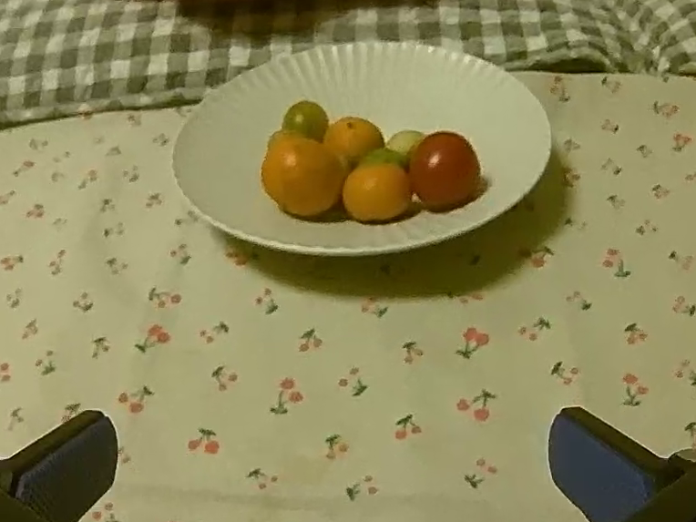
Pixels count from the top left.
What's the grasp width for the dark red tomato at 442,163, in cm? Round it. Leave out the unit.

3

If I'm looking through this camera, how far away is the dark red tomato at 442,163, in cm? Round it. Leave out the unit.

33

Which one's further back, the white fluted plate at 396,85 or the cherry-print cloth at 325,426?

white fluted plate

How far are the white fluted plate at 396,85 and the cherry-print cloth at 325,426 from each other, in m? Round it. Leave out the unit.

0.25

